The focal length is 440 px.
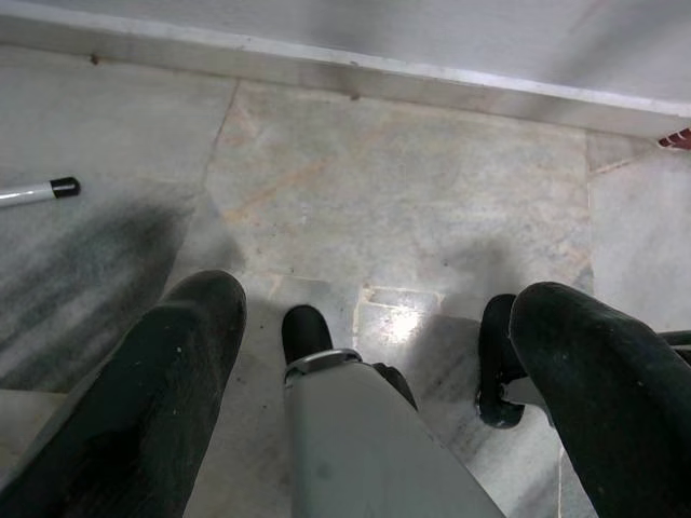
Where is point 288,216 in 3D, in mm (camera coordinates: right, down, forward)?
(-94, -64, 653)

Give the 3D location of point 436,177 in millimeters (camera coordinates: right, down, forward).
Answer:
(130, -126, 675)

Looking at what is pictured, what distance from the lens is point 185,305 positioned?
0.256 ft

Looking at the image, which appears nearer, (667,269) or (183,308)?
(183,308)

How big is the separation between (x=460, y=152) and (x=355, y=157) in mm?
164

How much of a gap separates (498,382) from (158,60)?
26.80 inches

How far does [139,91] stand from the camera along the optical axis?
25.58 inches

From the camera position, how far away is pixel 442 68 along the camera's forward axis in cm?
59.9

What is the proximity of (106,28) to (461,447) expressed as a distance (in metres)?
0.77

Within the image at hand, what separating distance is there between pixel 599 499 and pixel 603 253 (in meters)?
0.71

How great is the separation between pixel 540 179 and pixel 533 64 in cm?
18.7

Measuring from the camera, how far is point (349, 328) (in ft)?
2.13

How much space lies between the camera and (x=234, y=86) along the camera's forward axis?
0.66 meters

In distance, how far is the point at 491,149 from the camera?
2.250ft

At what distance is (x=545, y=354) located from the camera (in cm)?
8.9

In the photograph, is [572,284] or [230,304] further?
[572,284]

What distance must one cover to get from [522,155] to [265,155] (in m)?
0.40

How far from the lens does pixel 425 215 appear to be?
0.67 metres

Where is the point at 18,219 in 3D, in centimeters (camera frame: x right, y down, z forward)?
(-48.0, -5.8, 62.6)

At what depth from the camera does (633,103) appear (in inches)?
24.46

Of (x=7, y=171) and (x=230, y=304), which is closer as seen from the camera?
(x=230, y=304)
